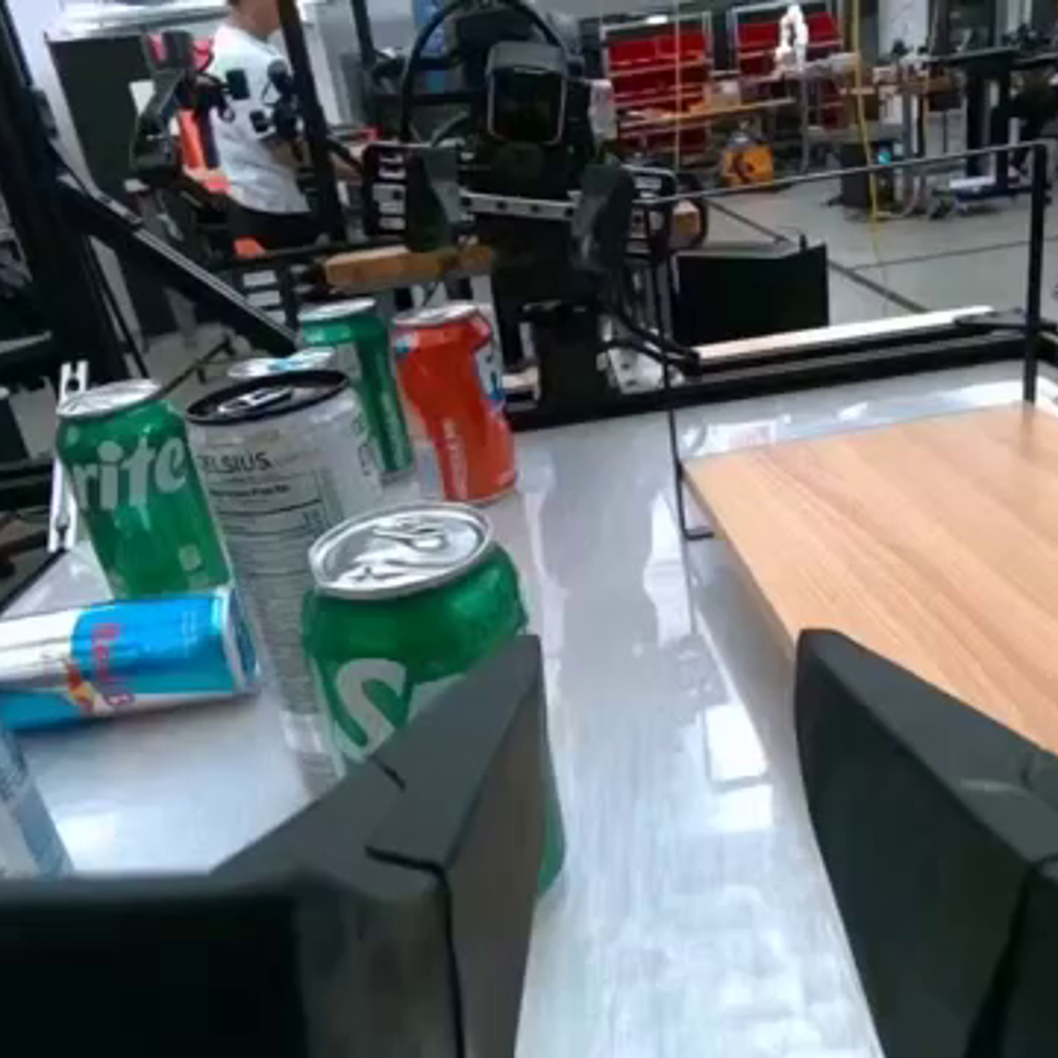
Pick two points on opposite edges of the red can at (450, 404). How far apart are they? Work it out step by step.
Real span ≈ 5.6 cm
Edge pixels: (417, 410), (504, 396)
Span in pixels = sqrt((504 - 417)^2 + (410 - 396)^2) = 88 px
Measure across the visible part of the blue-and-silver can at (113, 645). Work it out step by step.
Real span ≈ 5.0 cm
Edge pixels: (106, 602), (125, 712)
Span in pixels = sqrt((125 - 106)^2 + (712 - 602)^2) = 112 px
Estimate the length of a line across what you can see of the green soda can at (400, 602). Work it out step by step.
Real span ≈ 6.0 cm
Edge pixels: (313, 671), (489, 533)
Span in pixels = sqrt((489 - 313)^2 + (671 - 533)^2) = 224 px
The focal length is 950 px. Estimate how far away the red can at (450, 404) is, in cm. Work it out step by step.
Distance = focal length * real span / span in pixels = 950 * 5.6 / 88 = 60.5 cm
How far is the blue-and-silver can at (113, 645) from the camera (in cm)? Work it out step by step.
Distance = focal length * real span / span in pixels = 950 * 5.0 / 112 = 42.4 cm
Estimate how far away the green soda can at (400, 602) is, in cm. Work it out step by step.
Distance = focal length * real span / span in pixels = 950 * 6.0 / 224 = 25.4 cm
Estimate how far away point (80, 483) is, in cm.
49.1
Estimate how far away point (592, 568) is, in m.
0.50
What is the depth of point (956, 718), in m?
0.08
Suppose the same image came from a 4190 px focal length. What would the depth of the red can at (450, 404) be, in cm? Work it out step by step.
Distance = focal length * real span / span in pixels = 4190 * 5.6 / 88 = 266.6 cm
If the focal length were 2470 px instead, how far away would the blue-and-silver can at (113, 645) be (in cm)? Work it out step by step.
Distance = focal length * real span / span in pixels = 2470 * 5.0 / 112 = 110.3 cm
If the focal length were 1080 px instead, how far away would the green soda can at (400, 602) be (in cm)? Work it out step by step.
Distance = focal length * real span / span in pixels = 1080 * 6.0 / 224 = 28.9 cm
